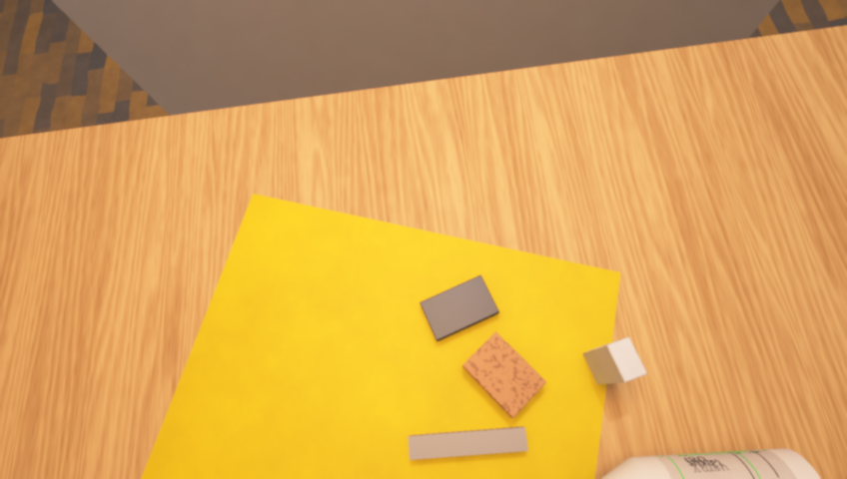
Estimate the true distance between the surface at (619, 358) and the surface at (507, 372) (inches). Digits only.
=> 3.5
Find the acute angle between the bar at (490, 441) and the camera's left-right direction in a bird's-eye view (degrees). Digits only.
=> 4
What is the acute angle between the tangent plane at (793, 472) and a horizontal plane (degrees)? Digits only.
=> 38
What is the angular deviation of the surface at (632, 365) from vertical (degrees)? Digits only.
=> 90
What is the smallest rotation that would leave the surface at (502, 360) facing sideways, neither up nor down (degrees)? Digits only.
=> 90
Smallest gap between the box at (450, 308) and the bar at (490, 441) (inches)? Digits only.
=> 2.9
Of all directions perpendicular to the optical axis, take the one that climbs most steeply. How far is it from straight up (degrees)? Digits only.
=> 71
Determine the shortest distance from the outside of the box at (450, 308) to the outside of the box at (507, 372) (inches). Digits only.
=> 0.6
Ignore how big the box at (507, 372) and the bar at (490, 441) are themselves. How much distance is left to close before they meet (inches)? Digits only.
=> 0.3
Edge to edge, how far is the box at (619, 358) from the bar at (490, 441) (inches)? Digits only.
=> 2.8
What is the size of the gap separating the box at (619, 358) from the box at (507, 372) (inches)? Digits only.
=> 1.6
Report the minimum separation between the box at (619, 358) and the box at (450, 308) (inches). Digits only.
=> 3.1
